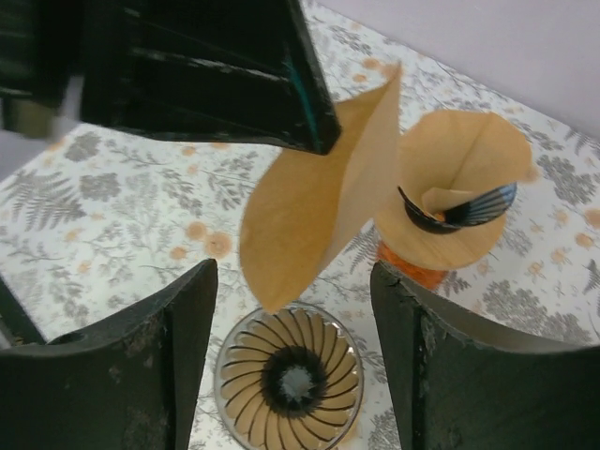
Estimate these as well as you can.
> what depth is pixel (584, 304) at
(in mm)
About 425 millimeters
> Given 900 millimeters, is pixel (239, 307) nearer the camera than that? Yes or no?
Yes
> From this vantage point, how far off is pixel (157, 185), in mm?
About 548 millimeters
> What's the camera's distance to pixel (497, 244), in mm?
About 466 millimeters
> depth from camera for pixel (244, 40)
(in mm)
About 103 millimeters
